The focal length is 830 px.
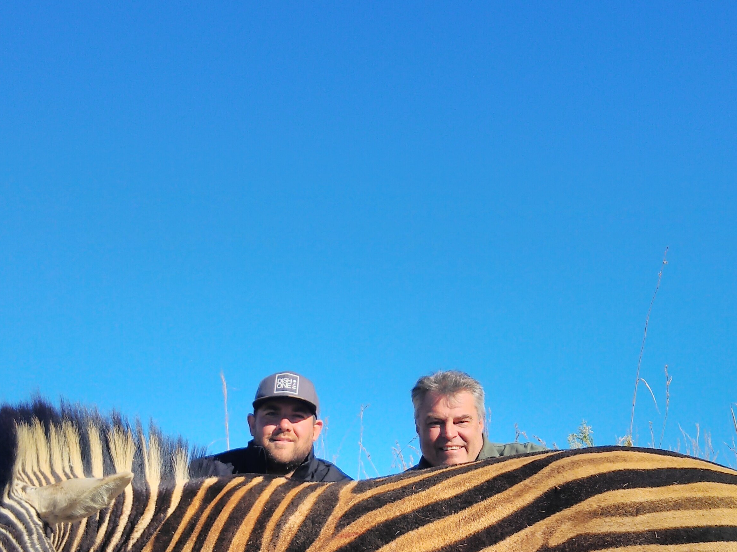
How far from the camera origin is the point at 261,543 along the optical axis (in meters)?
3.68

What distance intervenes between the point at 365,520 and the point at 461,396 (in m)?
2.75

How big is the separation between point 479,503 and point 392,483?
48 centimetres

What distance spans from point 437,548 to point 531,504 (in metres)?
0.42

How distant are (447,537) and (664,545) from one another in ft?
2.76

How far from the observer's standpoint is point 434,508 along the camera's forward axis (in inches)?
135

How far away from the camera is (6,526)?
3379 millimetres

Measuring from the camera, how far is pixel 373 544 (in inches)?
135

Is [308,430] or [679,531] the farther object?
[308,430]

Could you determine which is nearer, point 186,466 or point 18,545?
point 18,545

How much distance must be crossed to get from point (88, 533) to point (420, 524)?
5.26ft

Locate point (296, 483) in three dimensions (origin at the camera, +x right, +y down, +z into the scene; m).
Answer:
(-0.36, 1.06, 4.12)

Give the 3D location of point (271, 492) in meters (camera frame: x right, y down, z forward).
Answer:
(-0.47, 1.07, 3.99)

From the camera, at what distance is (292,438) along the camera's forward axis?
21.6 ft

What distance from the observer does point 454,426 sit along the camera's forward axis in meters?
6.16

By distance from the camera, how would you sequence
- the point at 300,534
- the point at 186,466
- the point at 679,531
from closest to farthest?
the point at 679,531 → the point at 300,534 → the point at 186,466

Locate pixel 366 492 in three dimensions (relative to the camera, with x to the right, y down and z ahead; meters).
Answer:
(-0.01, 0.99, 3.70)

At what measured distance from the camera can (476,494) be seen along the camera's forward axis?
3.42 m

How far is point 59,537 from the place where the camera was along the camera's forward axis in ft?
12.3

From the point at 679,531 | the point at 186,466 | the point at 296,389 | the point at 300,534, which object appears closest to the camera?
the point at 679,531

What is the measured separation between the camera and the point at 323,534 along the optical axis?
357 cm

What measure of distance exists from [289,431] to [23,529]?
10.8 ft

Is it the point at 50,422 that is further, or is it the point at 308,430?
the point at 308,430
